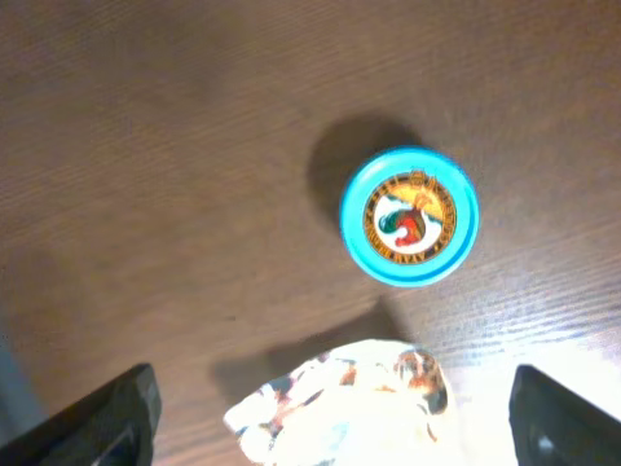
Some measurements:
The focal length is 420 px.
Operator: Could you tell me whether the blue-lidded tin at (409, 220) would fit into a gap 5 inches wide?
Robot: Yes
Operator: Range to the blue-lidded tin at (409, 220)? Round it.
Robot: 9 inches
